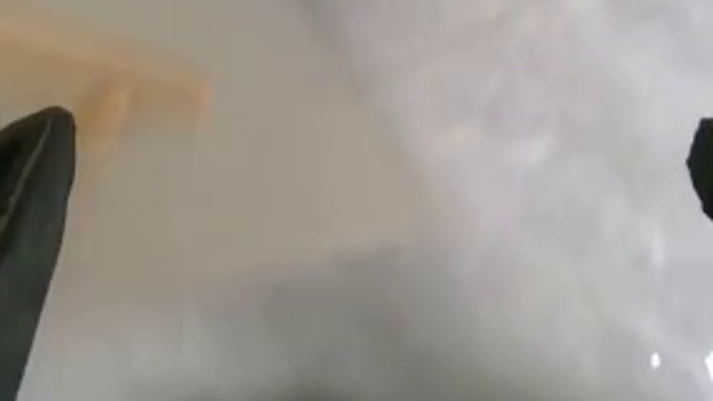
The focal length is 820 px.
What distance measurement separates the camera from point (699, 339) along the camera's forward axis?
2.296 ft

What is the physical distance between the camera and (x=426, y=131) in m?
0.749

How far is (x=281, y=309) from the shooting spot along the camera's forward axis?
79.3cm

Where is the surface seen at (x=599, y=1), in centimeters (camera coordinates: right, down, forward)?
(21.0, -17.3, 70.9)

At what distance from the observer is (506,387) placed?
2.442 feet

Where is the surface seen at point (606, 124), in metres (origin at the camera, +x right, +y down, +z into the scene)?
(0.214, -0.066, 0.708)

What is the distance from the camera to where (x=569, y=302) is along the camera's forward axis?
724 mm

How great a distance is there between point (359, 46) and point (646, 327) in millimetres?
354

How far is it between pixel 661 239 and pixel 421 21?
0.281m

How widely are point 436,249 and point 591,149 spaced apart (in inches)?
6.38

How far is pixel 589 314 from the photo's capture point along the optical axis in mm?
721

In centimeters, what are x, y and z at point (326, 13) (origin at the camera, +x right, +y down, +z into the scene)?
(-2.9, -17.8, 77.4)

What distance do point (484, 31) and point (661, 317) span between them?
289mm

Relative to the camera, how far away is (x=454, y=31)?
2.428 ft

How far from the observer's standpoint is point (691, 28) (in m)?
0.689

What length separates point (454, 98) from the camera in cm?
74.2
